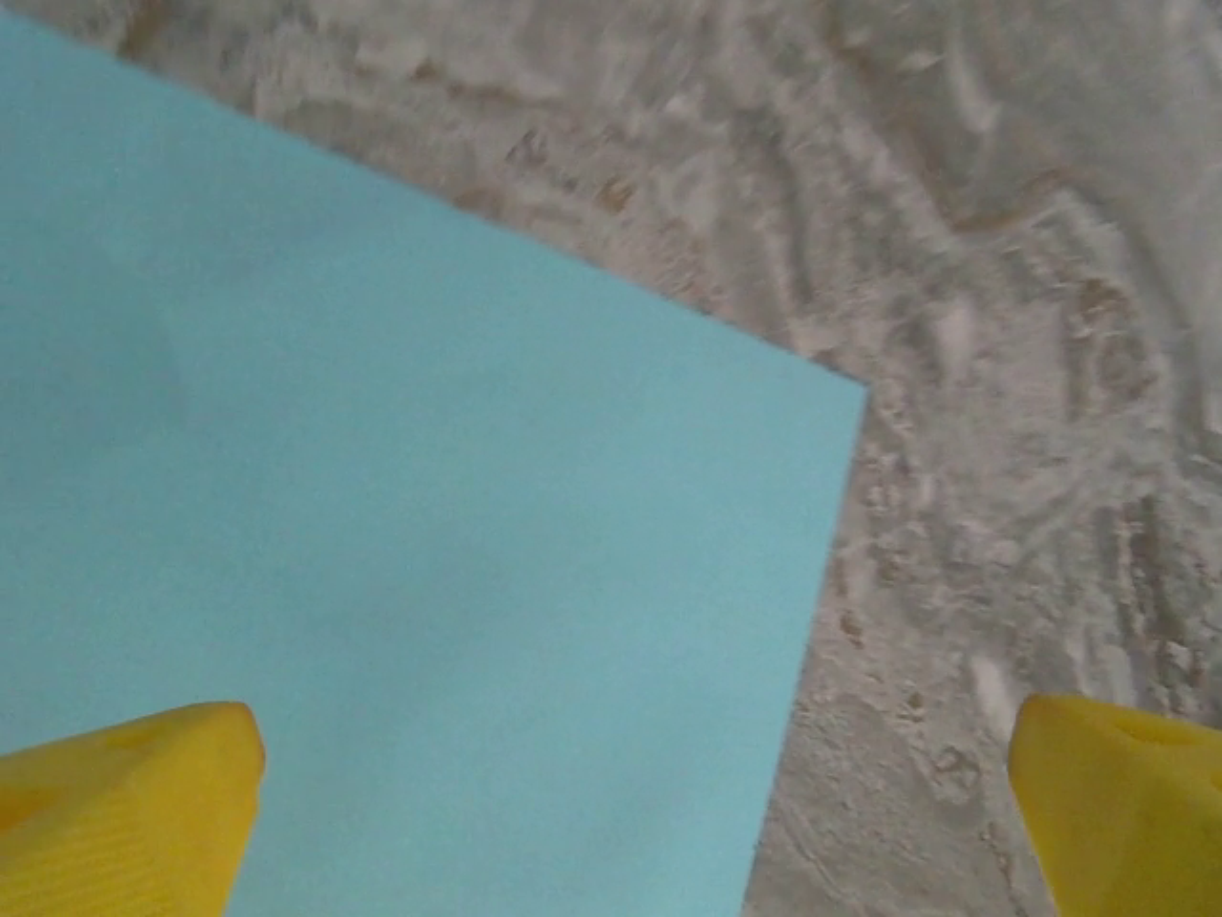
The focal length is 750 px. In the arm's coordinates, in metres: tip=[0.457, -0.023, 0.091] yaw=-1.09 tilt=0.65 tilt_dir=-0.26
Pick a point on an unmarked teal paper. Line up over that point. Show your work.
Unmarked teal paper: at (367, 469)
Spot straight below the gripper: (475, 632)
Gap right in the picture: about -0.022 m
Gap up in the picture: about 0.034 m
Picture right, in the arm's axes = (cos(yaw), sin(yaw)) = (cos(-1.09), sin(-1.09)) = (0.462, -0.887)
Picture up, in the arm's axes = (-sin(yaw), cos(yaw)) = (0.887, 0.462)
Move = gap right * picture right + gap up * picture up = -0.022 * (0.462, -0.887) + 0.034 * (0.887, 0.462) = (0.020, 0.035) m
Target = tip + move = (0.457, -0.023) + (0.020, 0.035) = (0.477, 0.012) m
Distance to move = sqrt(0.020^2 + 0.035^2) = 0.040 m
Lined up before the move (within 0.02 m)? 0.040 >= 0.02, so no
